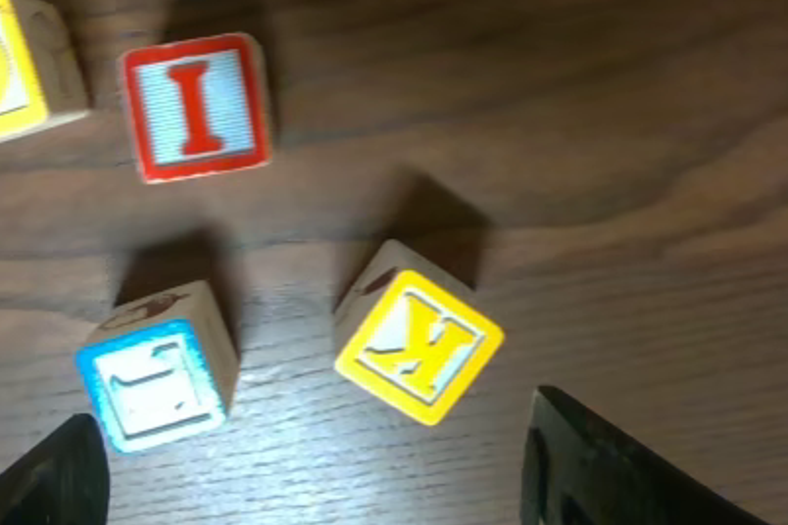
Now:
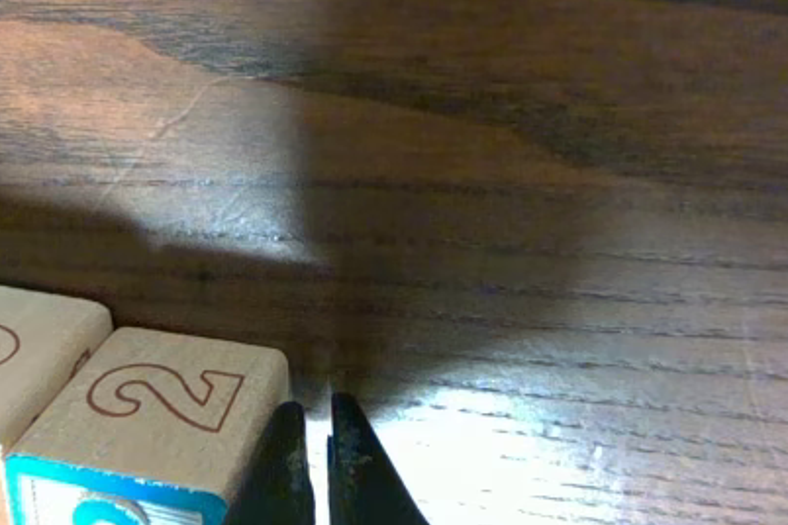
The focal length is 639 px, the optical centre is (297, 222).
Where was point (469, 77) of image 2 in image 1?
out of view
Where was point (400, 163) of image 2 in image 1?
out of view
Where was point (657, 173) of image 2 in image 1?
out of view
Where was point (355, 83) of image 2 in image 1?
out of view
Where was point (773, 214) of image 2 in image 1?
out of view
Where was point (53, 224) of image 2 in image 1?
out of view
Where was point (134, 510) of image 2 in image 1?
out of view
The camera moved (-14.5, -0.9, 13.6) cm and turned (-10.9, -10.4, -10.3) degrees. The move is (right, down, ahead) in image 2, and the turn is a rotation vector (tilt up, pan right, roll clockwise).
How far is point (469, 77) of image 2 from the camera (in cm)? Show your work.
In image 1: out of view, so can't triangulate
Depth by eye ≈ 7.8 cm
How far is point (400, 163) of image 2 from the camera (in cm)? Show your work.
In image 1: out of view, so can't triangulate
Depth by eye ≈ 8.4 cm
